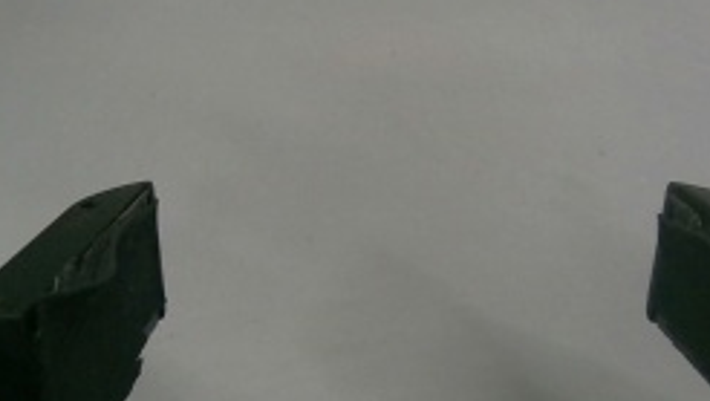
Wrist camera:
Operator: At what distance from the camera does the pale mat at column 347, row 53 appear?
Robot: 0.174 meters.
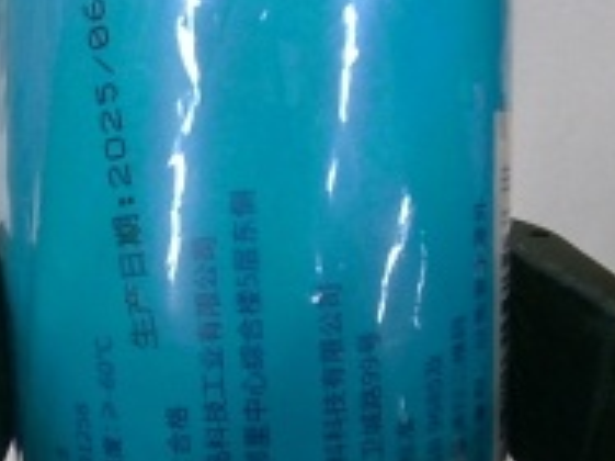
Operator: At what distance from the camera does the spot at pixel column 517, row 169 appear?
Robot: 0.297 meters.
